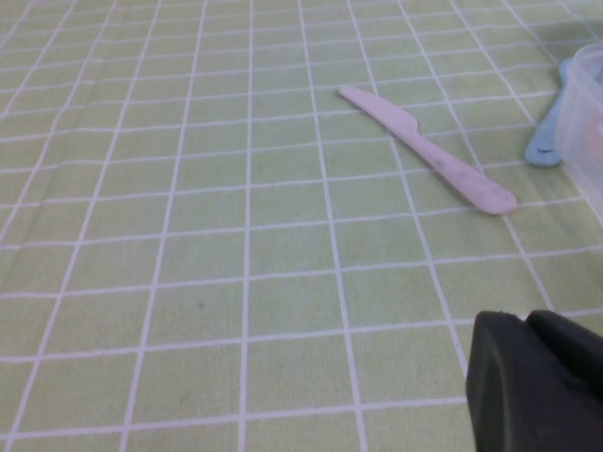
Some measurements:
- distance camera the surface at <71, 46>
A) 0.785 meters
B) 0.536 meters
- B
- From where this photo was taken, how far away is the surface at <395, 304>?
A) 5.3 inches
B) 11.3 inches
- B
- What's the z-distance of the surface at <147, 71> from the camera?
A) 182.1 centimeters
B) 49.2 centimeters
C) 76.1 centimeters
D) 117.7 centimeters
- B
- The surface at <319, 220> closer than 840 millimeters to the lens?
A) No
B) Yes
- B
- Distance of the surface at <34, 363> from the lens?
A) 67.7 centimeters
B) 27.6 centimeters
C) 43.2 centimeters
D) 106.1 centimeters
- B
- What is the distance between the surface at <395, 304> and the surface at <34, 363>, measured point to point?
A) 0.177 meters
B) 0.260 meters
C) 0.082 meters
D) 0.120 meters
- A
